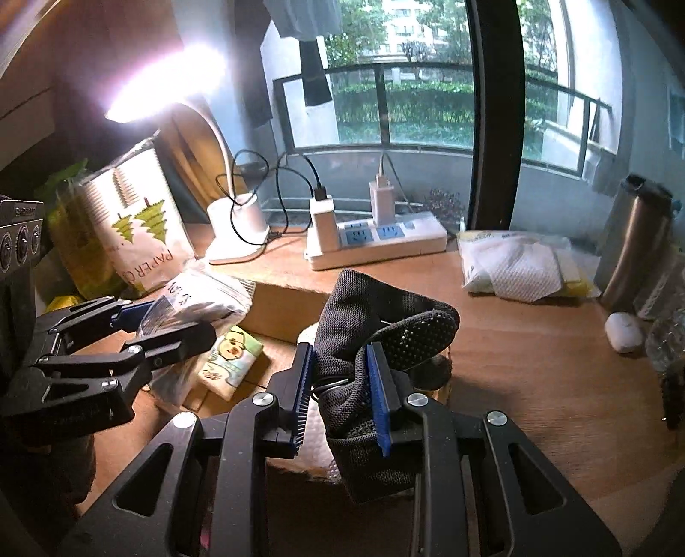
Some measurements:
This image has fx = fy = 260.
From the lens, the surface at (547, 246) is about 25 cm away.
The segment joining the surface at (289, 472) and the swab bag at pixel (201, 295) has a length of 11 cm.
The estimated depth of the swab bag at pixel (201, 295) from the camera is 14 cm.
In camera coordinates, the surface at (205, 232) has a depth of 48 cm.
The camera sees the surface at (348, 69) at a depth of 36 cm.
Measured from the camera, the surface at (369, 353) is 11 cm away.
